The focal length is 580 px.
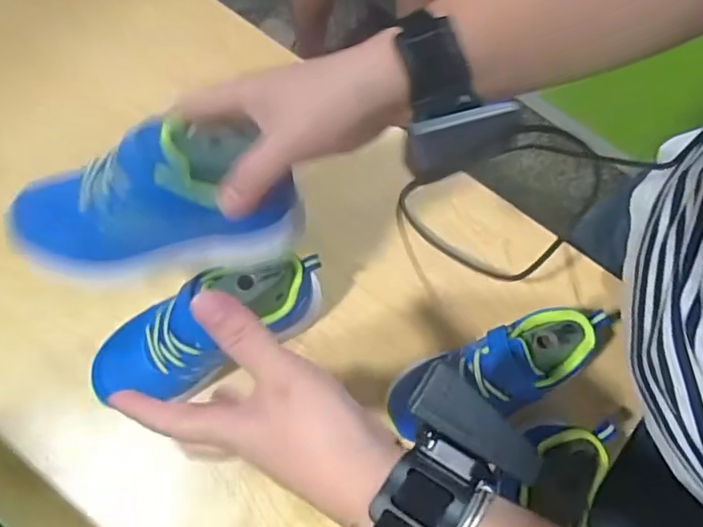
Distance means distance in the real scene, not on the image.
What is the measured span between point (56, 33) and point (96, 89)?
0.216 feet

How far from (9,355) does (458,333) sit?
15.03 inches

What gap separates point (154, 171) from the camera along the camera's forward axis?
0.351 meters

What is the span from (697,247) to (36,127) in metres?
0.555

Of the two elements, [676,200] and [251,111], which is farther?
[676,200]

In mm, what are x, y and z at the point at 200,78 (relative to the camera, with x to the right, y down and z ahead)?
(-152, -186, 580)

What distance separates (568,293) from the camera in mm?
505

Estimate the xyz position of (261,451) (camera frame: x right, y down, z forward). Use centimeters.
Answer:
(-4.4, 9.2, 28.3)

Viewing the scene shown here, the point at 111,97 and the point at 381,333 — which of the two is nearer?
the point at 381,333

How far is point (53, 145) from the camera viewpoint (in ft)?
1.786

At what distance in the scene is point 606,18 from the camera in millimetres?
332

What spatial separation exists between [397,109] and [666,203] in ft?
0.665

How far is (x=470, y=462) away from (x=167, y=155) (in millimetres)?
243

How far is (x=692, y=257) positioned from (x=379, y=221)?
251 millimetres

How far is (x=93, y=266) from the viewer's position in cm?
38.7

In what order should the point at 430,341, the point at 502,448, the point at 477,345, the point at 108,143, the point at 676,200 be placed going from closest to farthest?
the point at 502,448, the point at 676,200, the point at 477,345, the point at 430,341, the point at 108,143

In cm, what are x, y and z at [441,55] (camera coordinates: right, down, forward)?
(5.2, -12.1, 33.3)

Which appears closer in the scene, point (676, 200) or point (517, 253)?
point (676, 200)

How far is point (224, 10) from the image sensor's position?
0.585 meters

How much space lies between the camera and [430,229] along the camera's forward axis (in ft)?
1.719

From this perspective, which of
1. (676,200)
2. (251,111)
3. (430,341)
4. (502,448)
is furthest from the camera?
(430,341)

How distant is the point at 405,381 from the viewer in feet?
1.531

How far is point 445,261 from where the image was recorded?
1.698 feet
